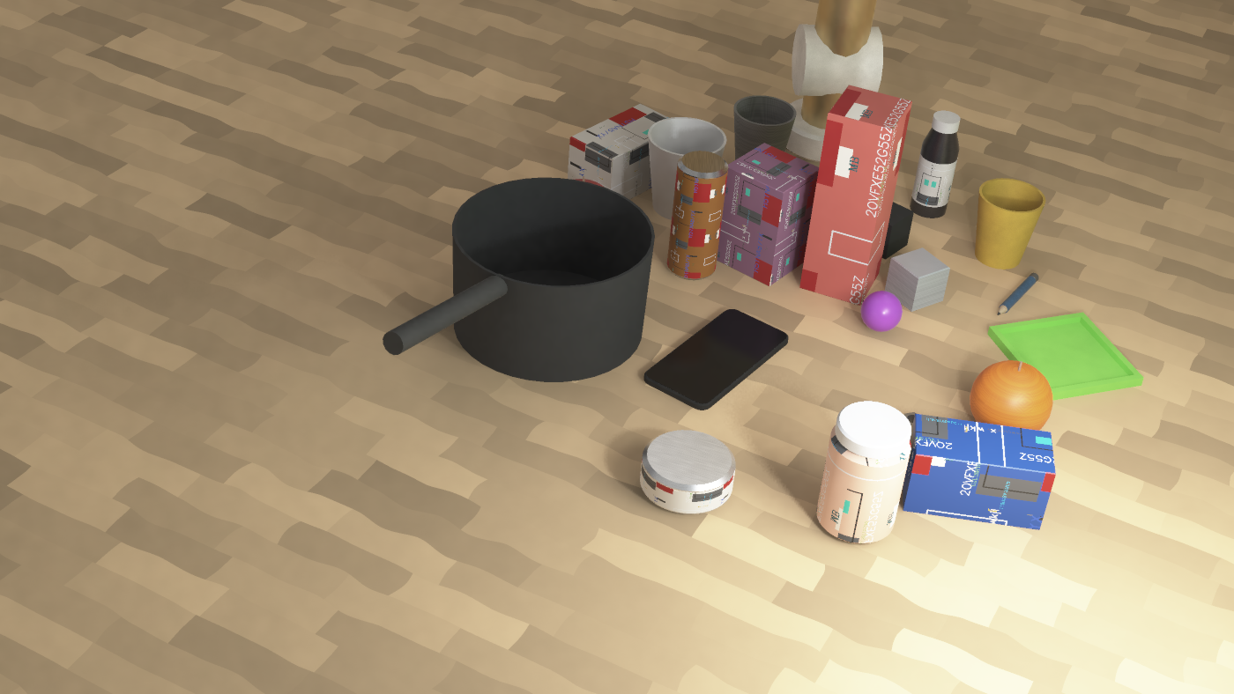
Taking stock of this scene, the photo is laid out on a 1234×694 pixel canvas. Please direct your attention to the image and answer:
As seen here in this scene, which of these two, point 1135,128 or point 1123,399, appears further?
point 1135,128

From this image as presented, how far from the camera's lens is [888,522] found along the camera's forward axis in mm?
1514

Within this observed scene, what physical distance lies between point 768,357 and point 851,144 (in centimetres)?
23.0

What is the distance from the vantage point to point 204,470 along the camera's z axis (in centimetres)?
154.0

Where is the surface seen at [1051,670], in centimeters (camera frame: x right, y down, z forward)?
(35.9, 26.8, 141.5)

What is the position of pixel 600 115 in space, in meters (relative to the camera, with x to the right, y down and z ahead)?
(-0.020, -0.286, 2.119)

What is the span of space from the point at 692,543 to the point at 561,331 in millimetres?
260

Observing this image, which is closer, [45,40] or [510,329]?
[510,329]

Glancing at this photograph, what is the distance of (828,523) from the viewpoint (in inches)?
59.80

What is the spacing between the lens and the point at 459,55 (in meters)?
2.223

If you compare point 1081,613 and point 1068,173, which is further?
point 1068,173

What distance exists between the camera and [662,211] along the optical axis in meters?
1.935

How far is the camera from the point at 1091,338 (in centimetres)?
180.0

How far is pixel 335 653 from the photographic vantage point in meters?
1.375

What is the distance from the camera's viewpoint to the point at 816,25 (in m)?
2.004

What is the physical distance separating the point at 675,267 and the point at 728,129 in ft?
1.125

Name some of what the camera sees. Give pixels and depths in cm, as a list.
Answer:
- pot [545, 252]: 181.7 cm

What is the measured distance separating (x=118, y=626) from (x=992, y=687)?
0.710 metres
